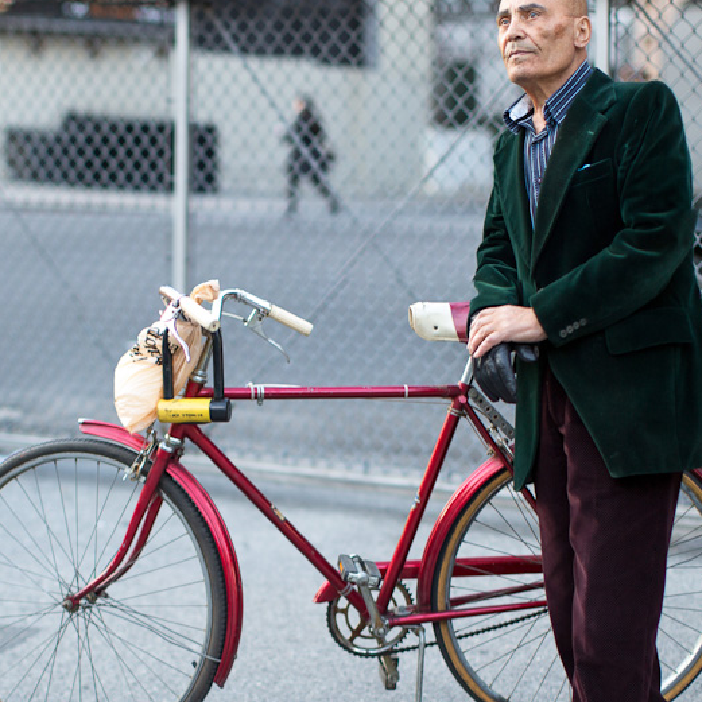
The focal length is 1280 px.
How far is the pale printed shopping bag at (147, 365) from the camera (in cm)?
321.7
